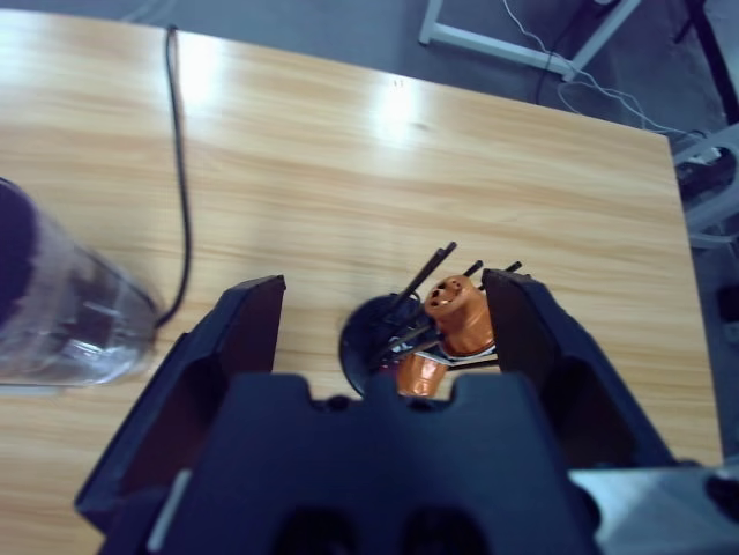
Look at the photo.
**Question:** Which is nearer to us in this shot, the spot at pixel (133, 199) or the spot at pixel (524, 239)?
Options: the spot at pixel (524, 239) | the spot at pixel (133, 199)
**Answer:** the spot at pixel (133, 199)

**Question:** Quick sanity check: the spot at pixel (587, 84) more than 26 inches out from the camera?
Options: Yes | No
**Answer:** Yes

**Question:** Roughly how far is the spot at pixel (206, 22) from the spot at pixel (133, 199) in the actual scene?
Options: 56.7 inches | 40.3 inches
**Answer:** 56.7 inches

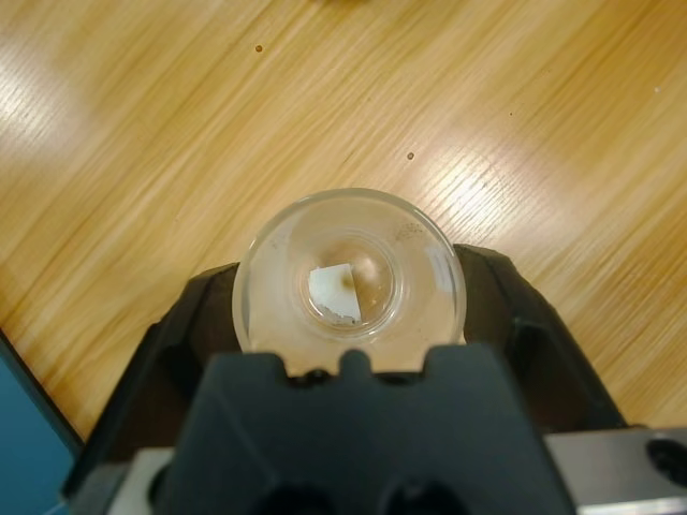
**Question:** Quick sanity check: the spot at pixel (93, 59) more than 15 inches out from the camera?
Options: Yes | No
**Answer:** No

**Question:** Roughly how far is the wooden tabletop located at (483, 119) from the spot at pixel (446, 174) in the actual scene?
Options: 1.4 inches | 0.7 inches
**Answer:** 1.4 inches

